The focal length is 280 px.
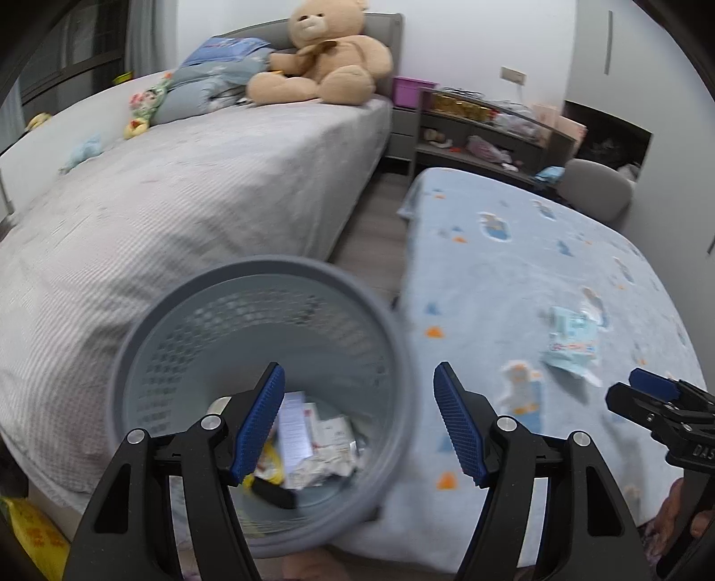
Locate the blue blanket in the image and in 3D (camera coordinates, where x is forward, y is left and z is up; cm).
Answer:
(513, 267), at (32.4, -20.6, 4.9)

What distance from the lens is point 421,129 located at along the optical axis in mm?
1264

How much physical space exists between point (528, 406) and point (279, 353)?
11.74 inches

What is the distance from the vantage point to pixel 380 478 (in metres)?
0.135

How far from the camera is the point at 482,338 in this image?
9.68 inches

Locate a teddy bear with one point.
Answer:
(325,58)

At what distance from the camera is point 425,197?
17.18 inches

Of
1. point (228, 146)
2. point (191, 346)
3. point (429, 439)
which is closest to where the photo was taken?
point (429, 439)

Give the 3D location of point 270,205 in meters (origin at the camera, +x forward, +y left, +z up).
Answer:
(0.425, 0.149, 0.167)

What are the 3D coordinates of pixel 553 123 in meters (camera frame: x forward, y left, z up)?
(0.989, -1.091, 1.015)

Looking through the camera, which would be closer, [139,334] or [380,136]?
[139,334]

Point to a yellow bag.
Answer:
[31, 532]

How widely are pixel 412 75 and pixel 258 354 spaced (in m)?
1.894

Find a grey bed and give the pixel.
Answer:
(178, 201)

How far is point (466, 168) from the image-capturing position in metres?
1.168

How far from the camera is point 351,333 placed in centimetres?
27.1

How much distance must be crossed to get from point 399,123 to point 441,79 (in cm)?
52.4

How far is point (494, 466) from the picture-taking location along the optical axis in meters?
0.059

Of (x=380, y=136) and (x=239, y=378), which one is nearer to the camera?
(x=239, y=378)

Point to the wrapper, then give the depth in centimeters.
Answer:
[571,344], 21.2 centimeters

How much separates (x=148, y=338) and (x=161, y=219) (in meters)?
0.143

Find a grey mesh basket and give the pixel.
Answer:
[267,267]

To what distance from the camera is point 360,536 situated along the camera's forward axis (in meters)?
0.134
